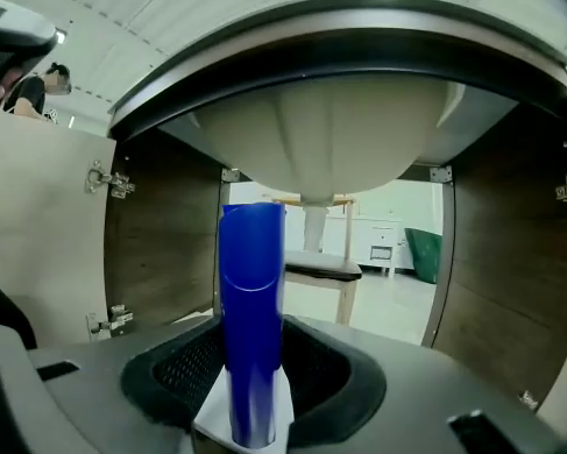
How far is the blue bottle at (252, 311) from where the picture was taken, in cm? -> 8.1 centimeters
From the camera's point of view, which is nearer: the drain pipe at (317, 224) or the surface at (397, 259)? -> the drain pipe at (317, 224)
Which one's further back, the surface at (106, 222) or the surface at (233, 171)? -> the surface at (233, 171)
